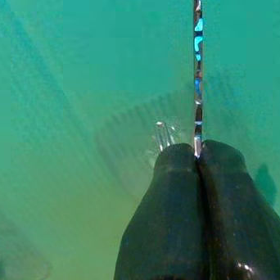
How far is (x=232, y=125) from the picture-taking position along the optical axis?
0.415 ft

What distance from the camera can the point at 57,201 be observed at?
14.4 centimetres

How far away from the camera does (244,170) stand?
0.081 meters

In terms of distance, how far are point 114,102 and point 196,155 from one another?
0.121 feet

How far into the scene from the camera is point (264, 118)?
0.126m

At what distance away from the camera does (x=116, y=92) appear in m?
0.118

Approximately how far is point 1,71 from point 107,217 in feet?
0.245

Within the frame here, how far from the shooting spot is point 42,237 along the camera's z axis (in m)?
0.154

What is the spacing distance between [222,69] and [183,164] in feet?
0.147

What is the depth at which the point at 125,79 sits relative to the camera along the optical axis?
4.53 inches

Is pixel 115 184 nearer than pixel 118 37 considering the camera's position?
No

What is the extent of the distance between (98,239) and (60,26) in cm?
9.6

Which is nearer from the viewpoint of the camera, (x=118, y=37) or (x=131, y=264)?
(x=131, y=264)

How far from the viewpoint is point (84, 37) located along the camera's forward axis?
10.8 cm

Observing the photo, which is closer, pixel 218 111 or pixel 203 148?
pixel 203 148

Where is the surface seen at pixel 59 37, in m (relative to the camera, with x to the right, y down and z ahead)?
(-0.025, -0.032, 0.108)

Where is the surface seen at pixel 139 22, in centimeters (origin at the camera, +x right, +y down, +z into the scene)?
(0.0, -3.7, 10.6)

